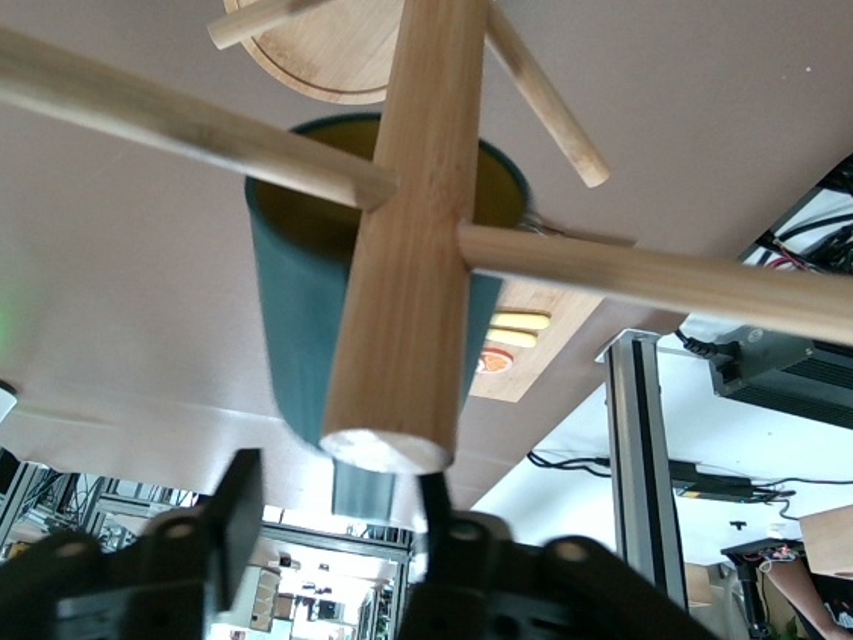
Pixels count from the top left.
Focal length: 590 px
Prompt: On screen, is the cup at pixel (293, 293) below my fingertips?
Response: no

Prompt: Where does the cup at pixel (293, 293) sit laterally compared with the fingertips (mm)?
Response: left 10

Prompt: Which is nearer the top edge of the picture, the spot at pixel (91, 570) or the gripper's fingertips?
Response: the gripper's fingertips

